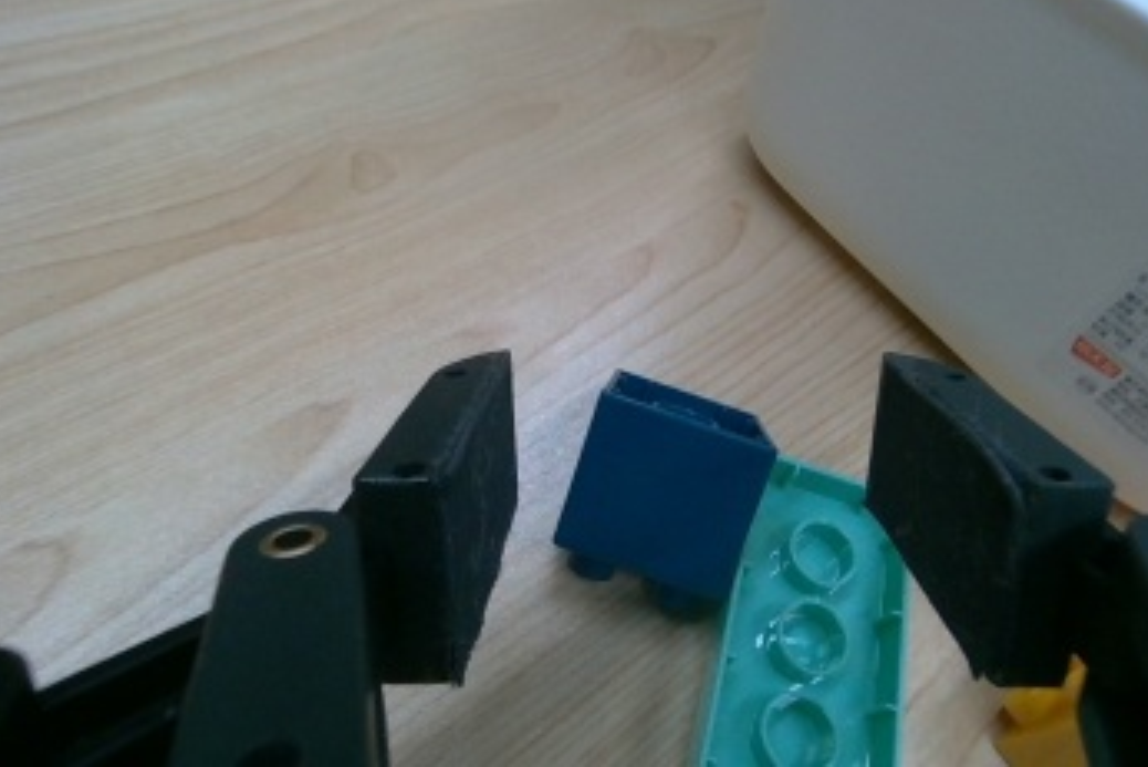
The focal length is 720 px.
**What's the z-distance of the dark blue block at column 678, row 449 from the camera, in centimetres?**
12.1 cm

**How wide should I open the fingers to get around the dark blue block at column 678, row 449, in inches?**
1.2 in

